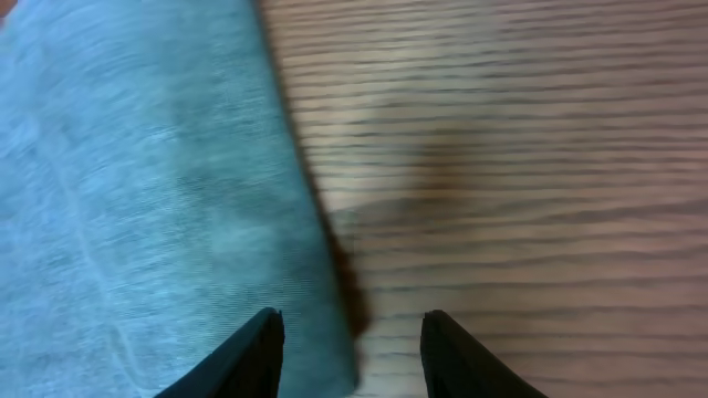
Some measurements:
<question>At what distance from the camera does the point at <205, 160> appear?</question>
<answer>0.138 metres from the camera.</answer>
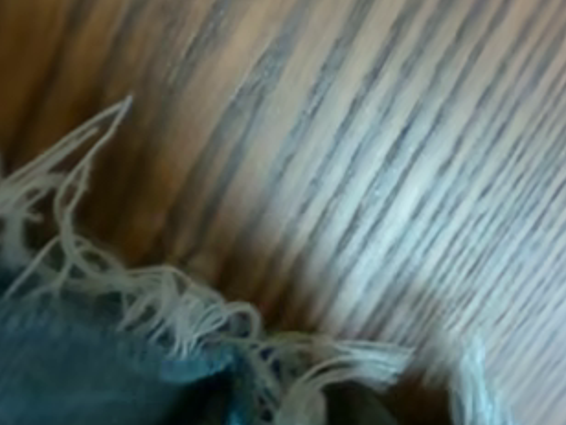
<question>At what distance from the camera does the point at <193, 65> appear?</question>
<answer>0.073 metres from the camera.</answer>
